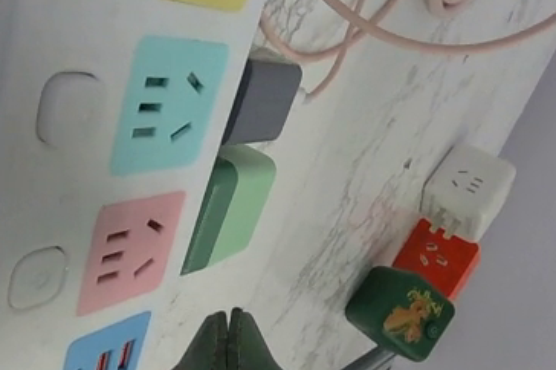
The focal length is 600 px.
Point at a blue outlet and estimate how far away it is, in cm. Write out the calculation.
Location: (174, 78)
Edge pixels: (152, 170), (185, 40)
Span in the image = sqrt((185 - 152)**2 + (170 - 40)**2) = 134 px
True span ~ 3.3 cm
Distance from the camera = focal length * true span / span in the image = 600 * 3.3 / 134 = 14.8 cm
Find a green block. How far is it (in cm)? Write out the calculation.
Location: (396, 308)
Edge pixels: (361, 285), (439, 337)
Span in the image = sqrt((439 - 361)**2 + (337 - 285)**2) = 94 px
True span ~ 7.3 cm
Distance from the camera = focal length * true span / span in the image = 600 * 7.3 / 94 = 46.6 cm
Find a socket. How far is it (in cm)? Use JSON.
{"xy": [135, 231], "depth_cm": 16.2}
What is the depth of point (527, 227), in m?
0.779
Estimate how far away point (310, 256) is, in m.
0.377
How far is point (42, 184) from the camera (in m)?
0.127
